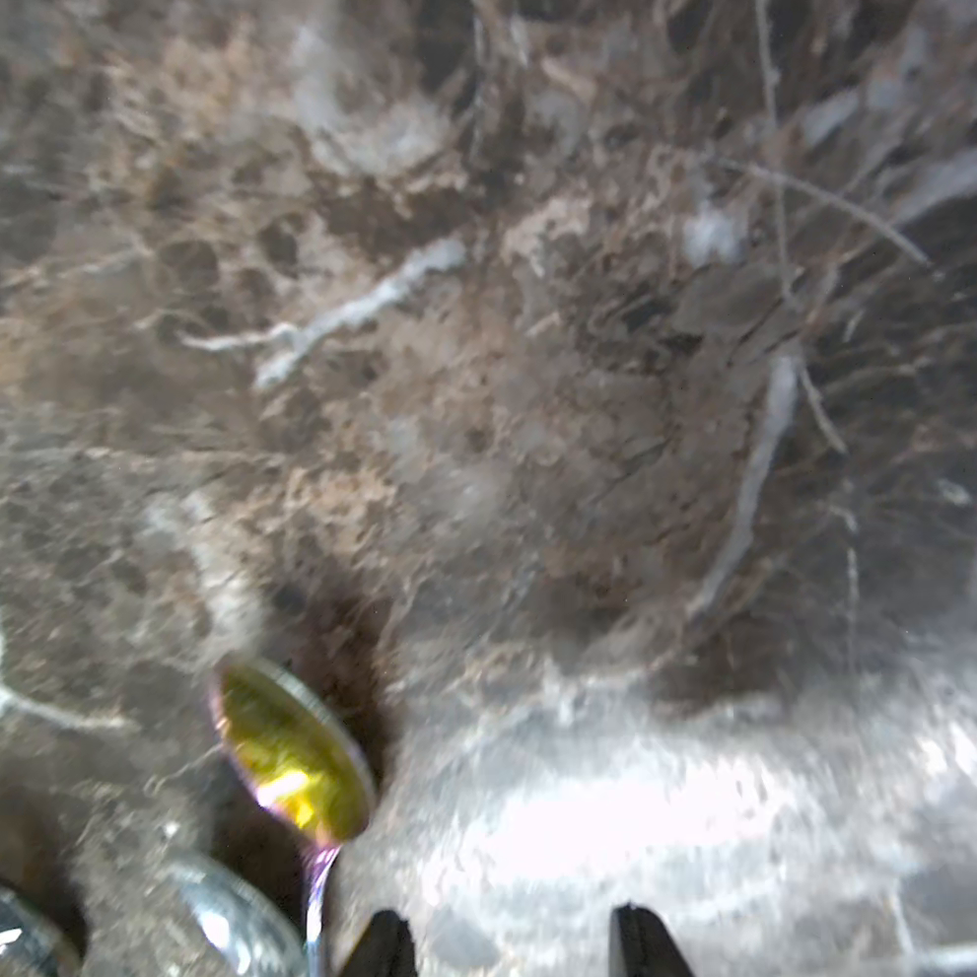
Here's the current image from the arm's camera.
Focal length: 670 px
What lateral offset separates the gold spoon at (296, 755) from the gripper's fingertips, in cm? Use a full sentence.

Taken left-right from the claw, the gold spoon at (296, 755) is located 4.2 cm left.

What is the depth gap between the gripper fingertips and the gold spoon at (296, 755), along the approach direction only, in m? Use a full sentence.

Looking down the gripper's axis, the fingertips are behind the gold spoon at (296, 755) by 0.038 m.

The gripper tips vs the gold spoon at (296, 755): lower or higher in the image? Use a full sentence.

In the image, the gripper tips appear lower than the gold spoon at (296, 755).

